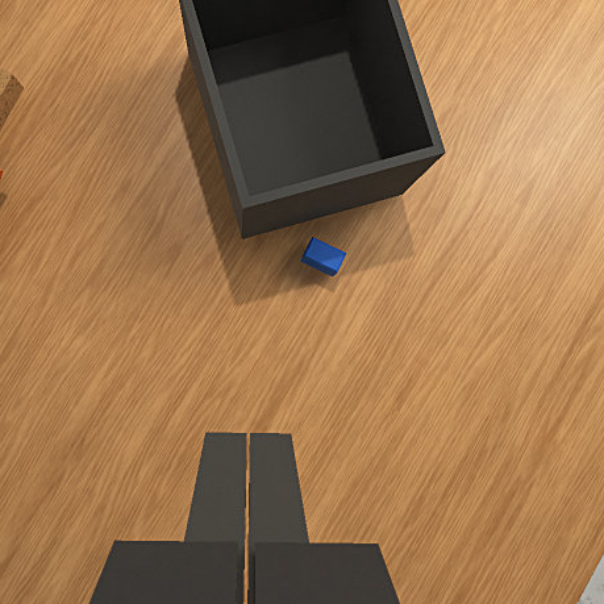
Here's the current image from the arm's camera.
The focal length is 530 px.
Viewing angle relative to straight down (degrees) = 8
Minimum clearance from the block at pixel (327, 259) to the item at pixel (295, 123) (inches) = 0.8
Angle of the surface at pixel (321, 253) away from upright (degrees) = 90
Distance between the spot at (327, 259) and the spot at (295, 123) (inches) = 5.5
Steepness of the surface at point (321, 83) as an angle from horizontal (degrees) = 0
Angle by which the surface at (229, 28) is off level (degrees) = 90
